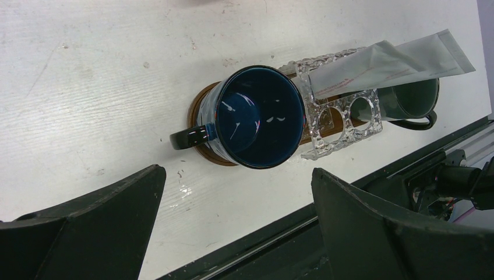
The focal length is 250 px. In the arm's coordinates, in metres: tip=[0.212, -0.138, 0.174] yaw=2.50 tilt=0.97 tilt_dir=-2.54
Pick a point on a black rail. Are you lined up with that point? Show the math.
Black rail: at (300, 236)
Going straight down, the gripper lands at: (182, 158)
Gap right in the picture ≈ 0.177 m
Gap up in the picture ≈ -0.119 m
Picture right, in the arm's axes = (cos(yaw), sin(yaw)) = (cos(2.50), sin(2.50)) = (-0.801, 0.598)
Picture up, in the arm's axes = (-sin(yaw), cos(yaw)) = (-0.598, -0.801)
Move = gap right × picture right + gap up × picture up = 0.177 × (-0.801, 0.598) + (-0.119) × (-0.598, -0.801) = (-0.071, 0.201) m
Goal = tip + move = (0.212, -0.138) + (-0.071, 0.201) = (0.141, 0.063) m
Length of the move = √((-0.071)² + 0.201²) = 0.213 m
Lined up (within 0.02 m)? 0.213 ≥ 0.02, so no
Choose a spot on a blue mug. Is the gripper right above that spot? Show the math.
Blue mug: at (259, 116)
Going straight down, the gripper lands at: (182, 158)
Gap right in the picture ≈ 0.076 m
Gap up in the picture ≈ 0.048 m
Picture right, in the arm's axes = (cos(yaw), sin(yaw)) = (cos(2.50), sin(2.50)) = (-0.801, 0.598)
Picture up, in the arm's axes = (-sin(yaw), cos(yaw)) = (-0.598, -0.801)
Move = gap right × picture right + gap up × picture up = 0.076 × (-0.801, 0.598) + 0.048 × (-0.598, -0.801) = (-0.090, 0.007) m
Goal = tip + move = (0.212, -0.138) + (-0.090, 0.007) = (0.122, -0.131) m
Length of the move = √((-0.090)² + 0.007²) = 0.090 m
Lined up (within 0.02 m)? 0.090 ≥ 0.02, so no
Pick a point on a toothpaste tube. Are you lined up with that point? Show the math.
Toothpaste tube: at (396, 58)
Going straight down, the gripper lands at: (182, 158)
Gap right in the picture ≈ 0.117 m
Gap up in the picture ≈ 0.080 m
Picture right, in the arm's axes = (cos(yaw), sin(yaw)) = (cos(2.50), sin(2.50)) = (-0.801, 0.598)
Picture up, in the arm's axes = (-sin(yaw), cos(yaw)) = (-0.598, -0.801)
Move = gap right × picture right + gap up × picture up = 0.117 × (-0.801, 0.598) + 0.080 × (-0.598, -0.801) = (-0.142, 0.006) m
Goal = tip + move = (0.212, -0.138) + (-0.142, 0.006) = (0.070, -0.132) m
Length of the move = √((-0.142)² + 0.006²) = 0.142 m
Lined up (within 0.02 m)? 0.142 ≥ 0.02, so no
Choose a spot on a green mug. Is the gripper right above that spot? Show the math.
Green mug: at (415, 98)
Going straight down, the gripper lands at: (182, 158)
Gap right in the picture ≈ 0.277 m
Gap up in the picture ≈ 0.080 m
Picture right, in the arm's axes = (cos(yaw), sin(yaw)) = (cos(2.50), sin(2.50)) = (-0.801, 0.598)
Picture up, in the arm's axes = (-sin(yaw), cos(yaw)) = (-0.598, -0.801)
Move = gap right × picture right + gap up × picture up = 0.277 × (-0.801, 0.598) + 0.080 × (-0.598, -0.801) = (-0.270, 0.102) m
Goal = tip + move = (0.212, -0.138) + (-0.270, 0.102) = (-0.058, -0.036) m
Length of the move = √((-0.270)² + 0.102²) = 0.289 m
Lined up (within 0.02 m)? 0.289 ≥ 0.02, so no
